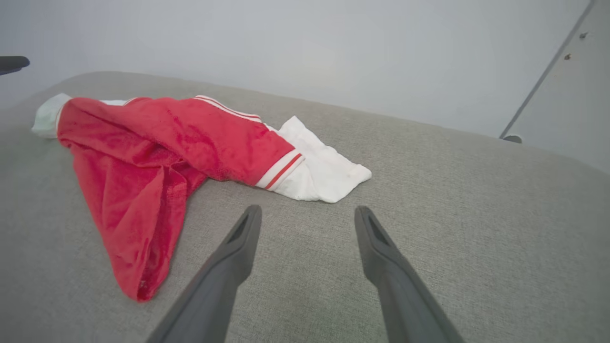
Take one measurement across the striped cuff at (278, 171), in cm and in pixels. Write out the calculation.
Actual span ≈ 5.1 cm
Edge pixels: (263, 188), (298, 152)
Span in the image = √((298 - 263)² + (188 - 152)²) = 50 px
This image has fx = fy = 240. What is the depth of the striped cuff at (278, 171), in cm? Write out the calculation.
Depth = focal length · actual span / span in the image = 240 · 5.1 / 50 = 24.5 cm
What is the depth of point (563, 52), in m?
0.417
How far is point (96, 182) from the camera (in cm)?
25.0
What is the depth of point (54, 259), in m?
0.205
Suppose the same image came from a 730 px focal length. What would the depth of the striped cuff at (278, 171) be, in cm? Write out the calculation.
Depth = focal length · actual span / span in the image = 730 · 5.1 / 50 = 74.5 cm
